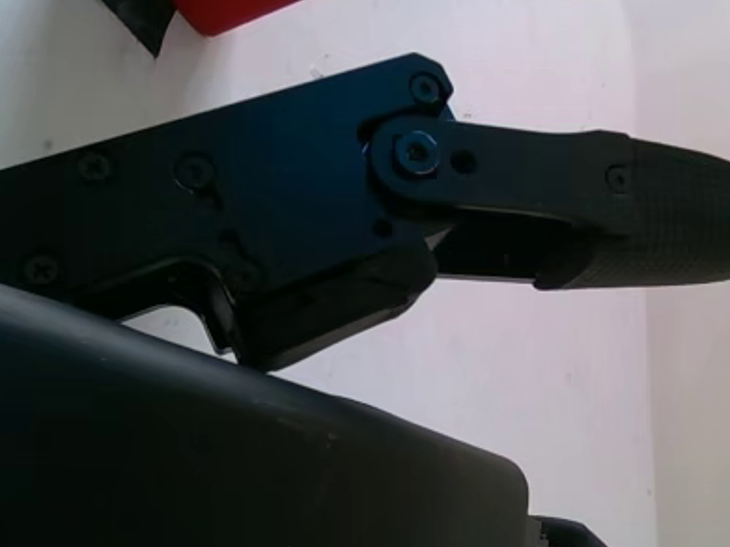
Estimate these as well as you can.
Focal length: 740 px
**Which object lies further away from the lens, the spot at pixel [721, 12] or the spot at pixel [609, 426]?
A: the spot at pixel [721, 12]
B: the spot at pixel [609, 426]**
A

**Say how far the spot at pixel [609, 426] is from the spot at pixel [406, 99].
A: 7.9 inches
B: 5.2 inches
C: 18.3 inches
D: 12.0 inches**
C

**How far is the spot at pixel [71, 264] from where the picture was taken?
A: 6.6 inches
B: 3.1 inches
C: 1.5 inches
D: 0.7 inches**
B

**Depth estimate for the spot at pixel [224, 398], please.
A: 0.6 inches
B: 1.2 inches
C: 2.5 inches**
C

**For this image, determine the depth of the spot at pixel [406, 99].
A: 6.2 inches
B: 16.6 inches
C: 10.1 inches
D: 3.8 inches**
D

**Depth of the spot at pixel [215, 503] from the viewer?
A: 1.0 inches
B: 2.5 inches
C: 0.6 inches
D: 1.6 inches**
B

**Tell me if the spot at pixel [389, 183] is beyond 2 inches from the camera.
A: No
B: Yes**
B

